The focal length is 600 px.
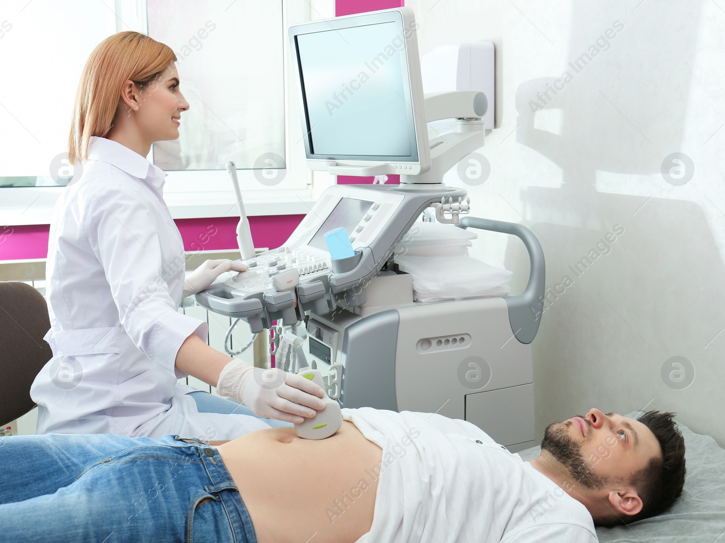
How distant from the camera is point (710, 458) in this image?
133 centimetres

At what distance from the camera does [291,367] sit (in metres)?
1.55

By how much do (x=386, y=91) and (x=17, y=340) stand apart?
1.13 m

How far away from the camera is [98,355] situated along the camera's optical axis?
1.25 metres

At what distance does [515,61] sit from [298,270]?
1131 millimetres

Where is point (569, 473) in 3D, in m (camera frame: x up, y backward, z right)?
(-0.42, -1.25, 0.43)

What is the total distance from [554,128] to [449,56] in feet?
1.55

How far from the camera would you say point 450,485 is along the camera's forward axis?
108cm

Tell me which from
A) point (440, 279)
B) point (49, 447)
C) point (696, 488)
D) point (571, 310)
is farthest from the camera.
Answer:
point (571, 310)

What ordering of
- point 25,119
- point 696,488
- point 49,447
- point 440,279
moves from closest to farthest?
point 49,447 → point 696,488 → point 440,279 → point 25,119

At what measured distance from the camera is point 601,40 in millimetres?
1660

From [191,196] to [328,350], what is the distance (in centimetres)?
143

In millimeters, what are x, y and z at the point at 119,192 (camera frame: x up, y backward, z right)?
(156, -1181, -475)

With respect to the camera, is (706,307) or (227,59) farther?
(227,59)

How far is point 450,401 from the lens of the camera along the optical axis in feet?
5.10

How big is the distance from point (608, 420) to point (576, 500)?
0.70 feet

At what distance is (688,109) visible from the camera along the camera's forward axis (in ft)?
4.66

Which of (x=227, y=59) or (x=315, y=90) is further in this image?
(x=227, y=59)

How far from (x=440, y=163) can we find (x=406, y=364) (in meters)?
0.55

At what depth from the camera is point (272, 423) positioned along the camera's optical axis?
1394 mm

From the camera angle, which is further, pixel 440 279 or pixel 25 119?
pixel 25 119

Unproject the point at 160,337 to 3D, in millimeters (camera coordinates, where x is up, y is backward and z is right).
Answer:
(-116, -1055, -354)

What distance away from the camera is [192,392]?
1.50 meters
